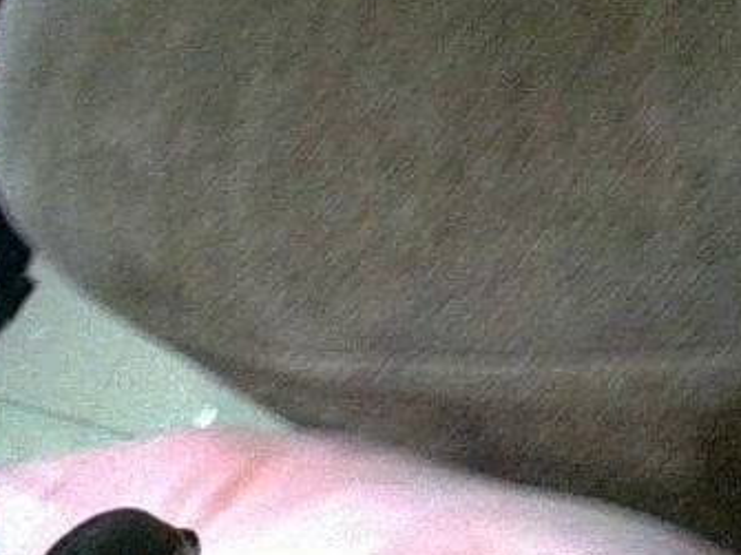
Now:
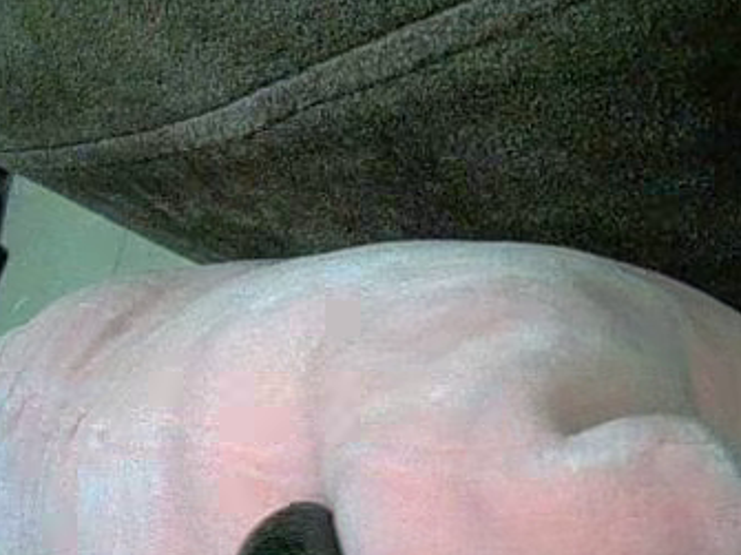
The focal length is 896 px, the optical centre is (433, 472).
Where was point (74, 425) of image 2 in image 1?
out of view
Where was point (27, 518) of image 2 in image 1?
out of view
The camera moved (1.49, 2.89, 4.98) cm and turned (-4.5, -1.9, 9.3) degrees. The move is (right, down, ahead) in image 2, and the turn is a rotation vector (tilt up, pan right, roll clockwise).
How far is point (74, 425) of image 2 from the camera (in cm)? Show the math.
In image 1: out of view, so can't triangulate
Estimated depth ≈ 17.2 cm
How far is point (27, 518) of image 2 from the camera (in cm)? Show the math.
In image 1: out of view, so can't triangulate
Estimated depth ≈ 19.4 cm
